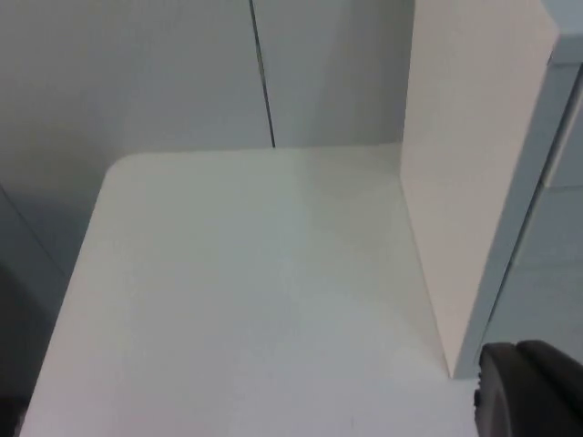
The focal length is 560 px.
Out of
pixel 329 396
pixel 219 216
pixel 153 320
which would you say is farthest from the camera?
pixel 219 216

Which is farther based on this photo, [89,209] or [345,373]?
[89,209]

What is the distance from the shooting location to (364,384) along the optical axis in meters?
0.510

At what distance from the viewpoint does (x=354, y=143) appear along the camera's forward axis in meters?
0.724

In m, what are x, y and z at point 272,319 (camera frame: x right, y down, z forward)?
(-0.022, 0.091, 0.562)

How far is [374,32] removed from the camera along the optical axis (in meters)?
0.606

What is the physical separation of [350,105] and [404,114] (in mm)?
67

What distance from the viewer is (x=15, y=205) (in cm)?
80.9

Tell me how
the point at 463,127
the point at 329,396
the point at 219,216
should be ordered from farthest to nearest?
the point at 219,216 → the point at 329,396 → the point at 463,127

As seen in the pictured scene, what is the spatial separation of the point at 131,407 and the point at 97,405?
0.033 meters

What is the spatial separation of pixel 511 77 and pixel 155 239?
45.2cm

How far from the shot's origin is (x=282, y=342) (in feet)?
1.782

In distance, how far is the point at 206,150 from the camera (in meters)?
0.734

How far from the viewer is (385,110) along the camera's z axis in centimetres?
68.7

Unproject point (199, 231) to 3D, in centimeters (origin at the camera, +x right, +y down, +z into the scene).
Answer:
(-11.0, 0.3, 64.4)

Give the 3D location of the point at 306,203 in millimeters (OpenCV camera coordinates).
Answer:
(14, -30, 660)

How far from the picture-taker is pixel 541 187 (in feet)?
1.024

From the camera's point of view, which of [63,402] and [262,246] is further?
[262,246]

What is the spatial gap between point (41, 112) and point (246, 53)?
268 millimetres

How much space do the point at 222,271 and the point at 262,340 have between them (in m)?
0.098

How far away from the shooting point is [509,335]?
44.4 centimetres

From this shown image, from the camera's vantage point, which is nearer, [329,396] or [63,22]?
[329,396]

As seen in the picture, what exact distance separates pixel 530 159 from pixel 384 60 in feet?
1.227
